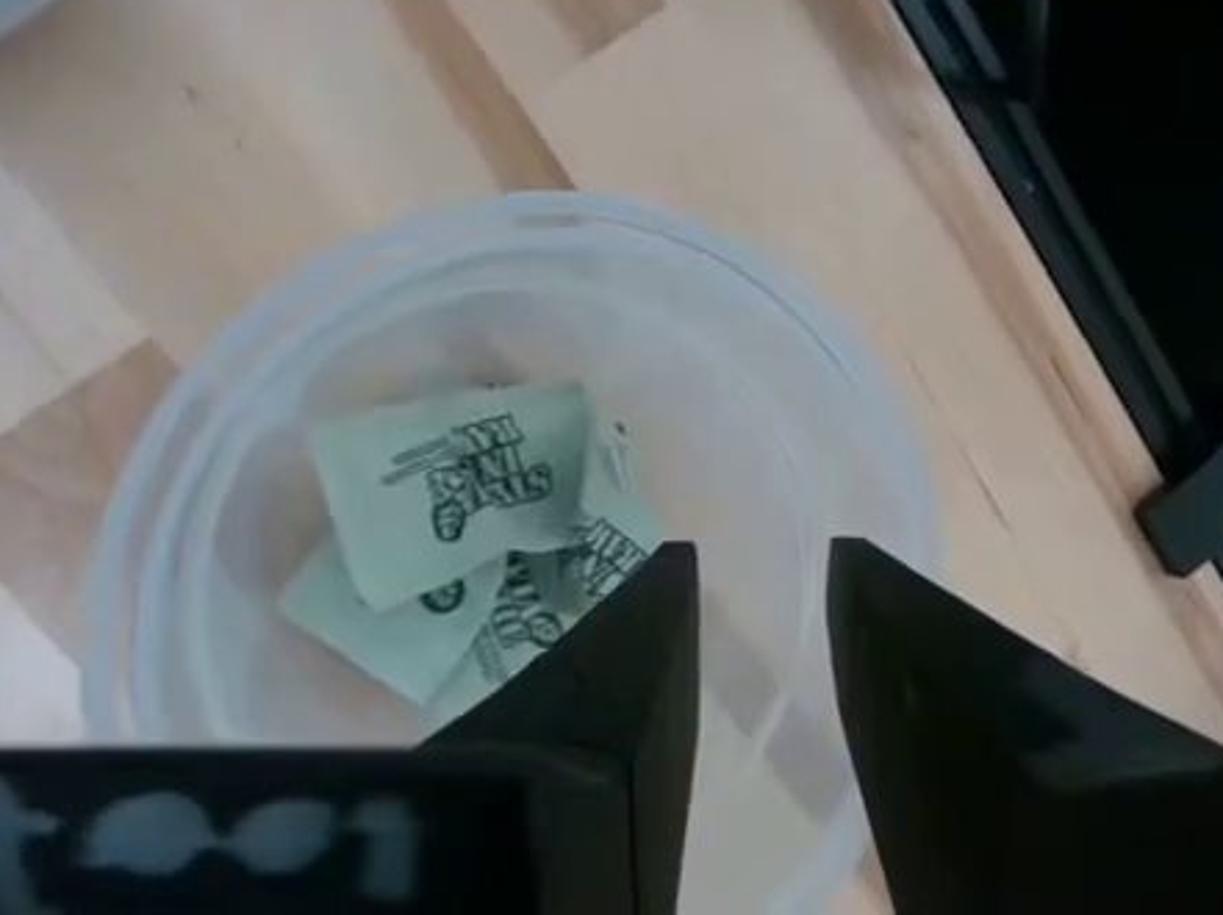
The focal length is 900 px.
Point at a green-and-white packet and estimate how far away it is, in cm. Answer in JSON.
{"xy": [447, 469], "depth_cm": 16.6}
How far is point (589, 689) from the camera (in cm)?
6.8
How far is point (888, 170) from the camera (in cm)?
22.9
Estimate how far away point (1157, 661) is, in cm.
26.3
